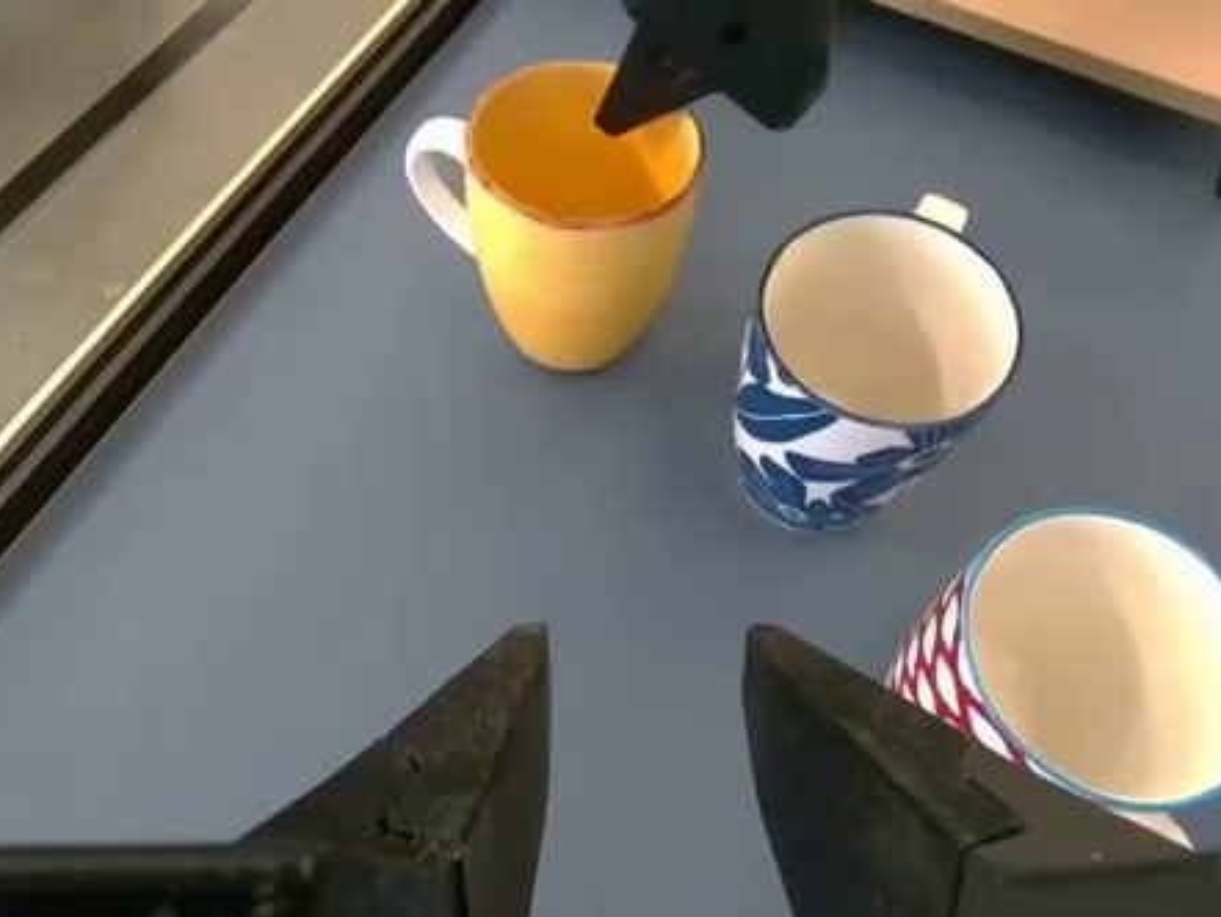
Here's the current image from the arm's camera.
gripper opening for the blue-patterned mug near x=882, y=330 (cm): 10.2
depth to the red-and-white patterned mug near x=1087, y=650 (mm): 296
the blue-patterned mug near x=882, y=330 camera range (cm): 31.7
